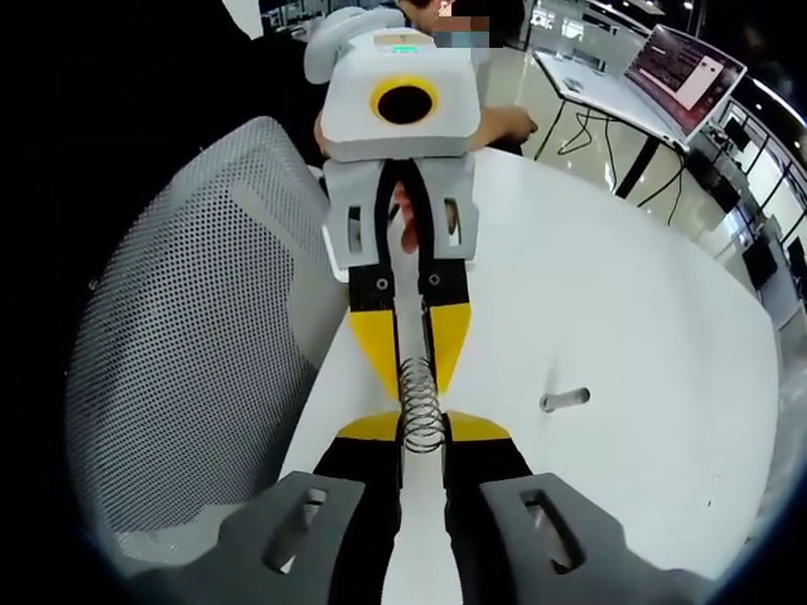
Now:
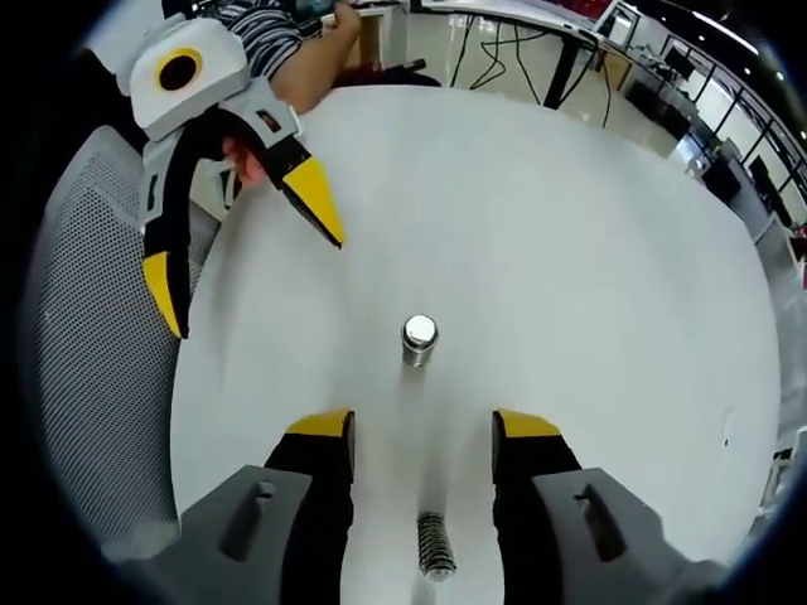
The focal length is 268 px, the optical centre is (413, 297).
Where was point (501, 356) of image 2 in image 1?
[587, 418]
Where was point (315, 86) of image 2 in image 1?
hidden
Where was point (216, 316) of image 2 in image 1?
hidden
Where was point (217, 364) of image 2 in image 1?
[374, 397]
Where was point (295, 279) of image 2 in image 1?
hidden
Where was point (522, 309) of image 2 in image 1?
[603, 388]
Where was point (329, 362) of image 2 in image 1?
[483, 410]
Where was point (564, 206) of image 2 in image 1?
[639, 311]
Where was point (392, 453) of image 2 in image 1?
hidden
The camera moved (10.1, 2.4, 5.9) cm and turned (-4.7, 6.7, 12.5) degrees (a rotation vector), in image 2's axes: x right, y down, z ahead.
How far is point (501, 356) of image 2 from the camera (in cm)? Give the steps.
Match in image 1: (587, 418)
Lens distortion: too large to triangulate
Depth ≈ 15.7 cm
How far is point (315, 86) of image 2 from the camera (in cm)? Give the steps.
Match in image 1: hidden, so can't triangulate
Depth ≈ 25.6 cm
